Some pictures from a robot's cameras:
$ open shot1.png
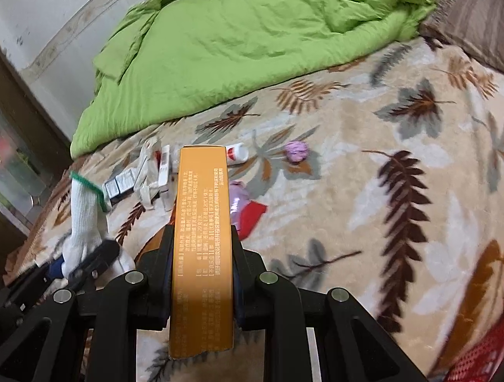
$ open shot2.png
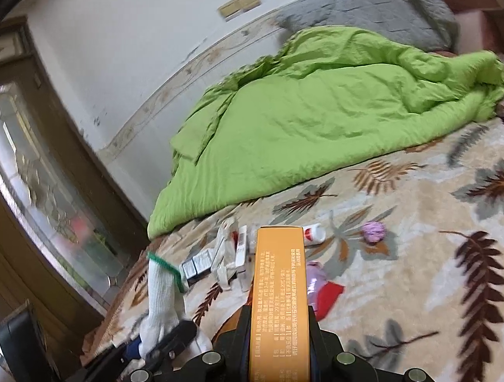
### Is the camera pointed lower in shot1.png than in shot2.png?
yes

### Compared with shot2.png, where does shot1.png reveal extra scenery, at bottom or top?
bottom

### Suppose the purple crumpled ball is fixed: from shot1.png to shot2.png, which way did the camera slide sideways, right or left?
left

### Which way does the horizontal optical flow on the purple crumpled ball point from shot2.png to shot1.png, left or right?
left

